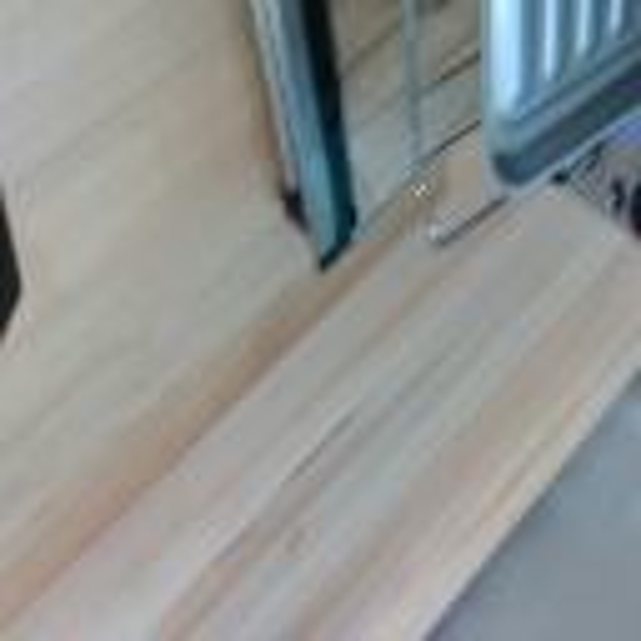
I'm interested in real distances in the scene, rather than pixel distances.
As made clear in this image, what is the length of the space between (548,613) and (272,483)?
41.3cm

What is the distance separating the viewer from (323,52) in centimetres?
26.6

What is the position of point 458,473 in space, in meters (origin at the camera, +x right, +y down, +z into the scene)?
(0.126, 0.107, 0.572)

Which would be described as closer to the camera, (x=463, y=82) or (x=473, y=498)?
(x=463, y=82)

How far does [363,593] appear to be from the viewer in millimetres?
543

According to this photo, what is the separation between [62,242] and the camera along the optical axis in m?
0.28

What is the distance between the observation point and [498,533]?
674 mm

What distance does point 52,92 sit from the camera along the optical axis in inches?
9.87

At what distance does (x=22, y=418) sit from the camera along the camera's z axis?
29.4 cm

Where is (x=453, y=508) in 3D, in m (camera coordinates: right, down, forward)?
(0.125, 0.135, 0.590)

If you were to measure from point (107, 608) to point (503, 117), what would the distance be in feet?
0.99

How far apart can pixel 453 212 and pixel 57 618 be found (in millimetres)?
311

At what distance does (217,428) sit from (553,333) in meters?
0.35

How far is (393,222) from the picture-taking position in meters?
0.40

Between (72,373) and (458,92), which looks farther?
(458,92)

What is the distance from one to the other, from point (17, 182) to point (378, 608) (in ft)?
1.42

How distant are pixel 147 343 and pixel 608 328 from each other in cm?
51.2

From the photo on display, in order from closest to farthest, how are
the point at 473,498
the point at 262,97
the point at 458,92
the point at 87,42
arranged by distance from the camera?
the point at 87,42
the point at 262,97
the point at 458,92
the point at 473,498

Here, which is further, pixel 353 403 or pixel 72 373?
pixel 353 403

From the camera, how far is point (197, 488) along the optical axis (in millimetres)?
379

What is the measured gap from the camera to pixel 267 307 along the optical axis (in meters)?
0.36

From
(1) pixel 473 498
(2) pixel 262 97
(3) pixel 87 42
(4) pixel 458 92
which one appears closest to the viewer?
(3) pixel 87 42

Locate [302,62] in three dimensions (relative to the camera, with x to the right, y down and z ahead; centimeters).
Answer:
(-0.8, -8.1, 26.2)
